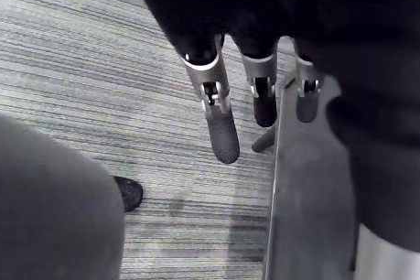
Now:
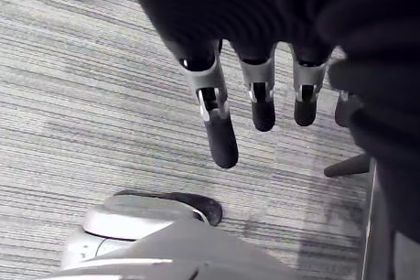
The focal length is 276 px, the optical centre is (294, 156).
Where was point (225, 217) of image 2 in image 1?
[147, 197]
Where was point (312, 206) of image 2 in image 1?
[241, 181]
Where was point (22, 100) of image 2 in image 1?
out of view
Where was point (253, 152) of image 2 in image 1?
[175, 129]
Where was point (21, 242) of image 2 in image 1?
out of view
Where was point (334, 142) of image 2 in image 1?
hidden
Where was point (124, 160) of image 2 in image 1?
hidden
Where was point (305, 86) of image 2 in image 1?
on the gripper
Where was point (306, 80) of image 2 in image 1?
on the gripper
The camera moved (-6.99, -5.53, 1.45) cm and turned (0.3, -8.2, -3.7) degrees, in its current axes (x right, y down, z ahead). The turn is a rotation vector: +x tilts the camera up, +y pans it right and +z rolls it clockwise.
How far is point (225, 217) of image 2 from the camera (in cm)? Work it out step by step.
Match in image 1: (147, 197)
Lens distortion: small
With the camera's turn undone = (147, 197) rotated by (-0.3, 8.2, 3.7) degrees = (192, 188)
Disparity in x = 192 − 225 = -33 px
Pixels from centre = 192 − 294 = -102 px
Depth = (focal length × move right − pixels from centre × move ahead) ÷ disparity = (276 × (-6.99) − (-102) × 1.45) ÷ (-33) = (-1929.24 − (-147.9)) ÷ (-33) = -1781.34 ÷ (-33) = 54.0 cm
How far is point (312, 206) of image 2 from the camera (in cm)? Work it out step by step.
Match in image 1: (241, 181)
Lens distortion: small
With the camera's turn undone = (241, 181) rotated by (-0.3, 8.2, 3.7) degrees = (280, 180)
Disparity in x = 280 − 312 = -32 px
Pixels from centre = 280 − 294 = -14 px
Depth = (focal length × move right − pixels from centre × move ahead) ÷ disparity = (276 × (-6.99) − (-14) × 1.45) ÷ (-32) = (-1929.24 − (-20.3)) ÷ (-32) = -1908.94 ÷ (-32) = 59.7 cm
